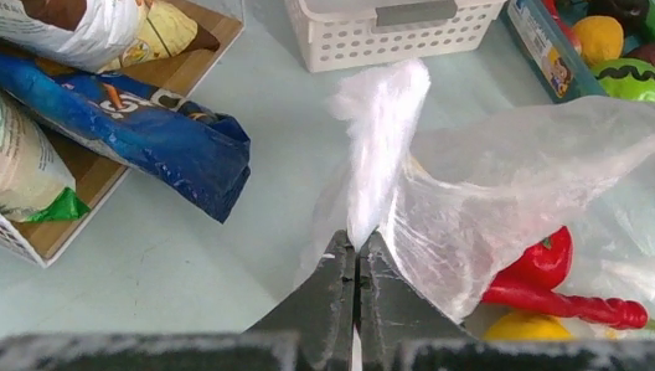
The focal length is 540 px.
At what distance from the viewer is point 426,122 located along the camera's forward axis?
518 millimetres

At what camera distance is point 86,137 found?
0.352m

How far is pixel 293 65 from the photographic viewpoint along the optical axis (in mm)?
544

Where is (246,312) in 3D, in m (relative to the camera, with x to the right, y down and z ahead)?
(-0.061, 0.096, 0.414)

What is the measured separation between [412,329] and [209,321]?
1.154 ft

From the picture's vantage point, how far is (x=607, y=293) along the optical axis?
16.23 inches

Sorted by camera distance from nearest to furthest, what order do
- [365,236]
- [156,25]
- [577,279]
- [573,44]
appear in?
[365,236], [577,279], [156,25], [573,44]

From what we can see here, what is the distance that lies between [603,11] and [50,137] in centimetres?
56.4

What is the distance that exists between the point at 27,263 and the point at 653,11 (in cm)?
68.8

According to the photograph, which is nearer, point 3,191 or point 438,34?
point 3,191

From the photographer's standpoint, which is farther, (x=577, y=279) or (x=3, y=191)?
(x=577, y=279)

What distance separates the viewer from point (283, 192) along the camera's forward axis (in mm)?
469

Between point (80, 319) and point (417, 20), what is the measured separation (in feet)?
1.223

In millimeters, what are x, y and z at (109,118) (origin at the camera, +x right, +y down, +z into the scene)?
(-141, -44, 358)

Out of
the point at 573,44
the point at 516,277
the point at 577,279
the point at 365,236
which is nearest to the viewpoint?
the point at 365,236

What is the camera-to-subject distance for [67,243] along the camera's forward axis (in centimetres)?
42.9

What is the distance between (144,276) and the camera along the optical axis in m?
0.424

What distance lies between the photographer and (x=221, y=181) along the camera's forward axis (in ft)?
1.236

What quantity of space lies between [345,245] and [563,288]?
336 mm

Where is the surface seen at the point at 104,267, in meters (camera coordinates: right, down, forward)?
(-0.171, 0.063, 0.426)

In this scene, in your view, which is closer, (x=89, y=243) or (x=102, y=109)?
(x=102, y=109)

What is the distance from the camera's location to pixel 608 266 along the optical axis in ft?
1.344

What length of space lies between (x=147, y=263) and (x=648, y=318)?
399 mm
